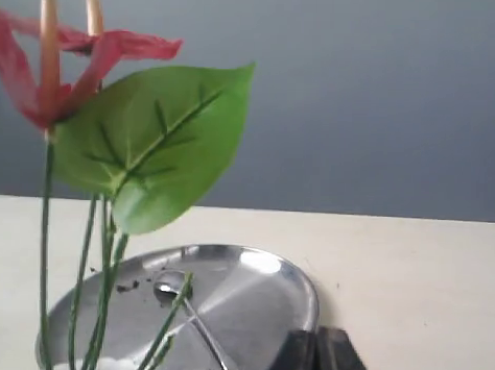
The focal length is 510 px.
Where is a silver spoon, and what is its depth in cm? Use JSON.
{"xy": [168, 286], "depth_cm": 55.7}
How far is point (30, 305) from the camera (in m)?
0.541
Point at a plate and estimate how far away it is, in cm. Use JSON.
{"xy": [252, 297], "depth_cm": 53.5}
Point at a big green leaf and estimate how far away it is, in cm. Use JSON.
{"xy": [155, 140], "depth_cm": 23.7}
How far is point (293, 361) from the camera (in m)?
0.098
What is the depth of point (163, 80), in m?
0.248
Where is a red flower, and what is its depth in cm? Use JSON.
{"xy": [47, 103], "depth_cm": 21.5}
